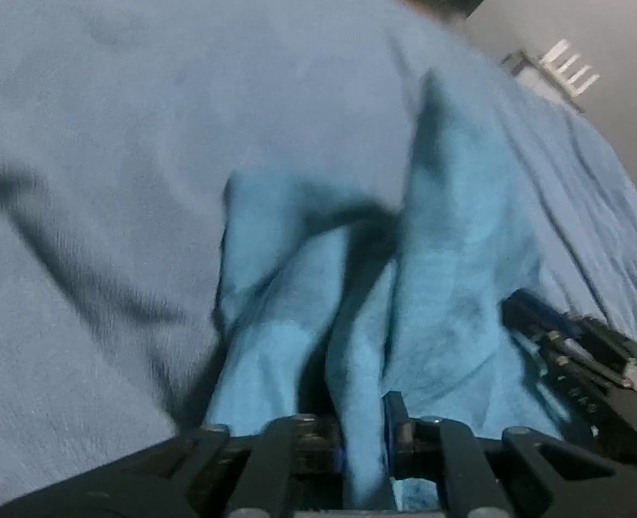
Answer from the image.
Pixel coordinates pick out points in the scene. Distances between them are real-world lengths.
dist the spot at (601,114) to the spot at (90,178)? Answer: 274.8 centimetres
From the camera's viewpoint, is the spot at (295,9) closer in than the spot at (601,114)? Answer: Yes
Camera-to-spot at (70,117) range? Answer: 21.6 centimetres
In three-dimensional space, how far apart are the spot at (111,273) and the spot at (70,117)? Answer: 11.2 centimetres
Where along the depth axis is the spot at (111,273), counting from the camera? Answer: 19.8 centimetres
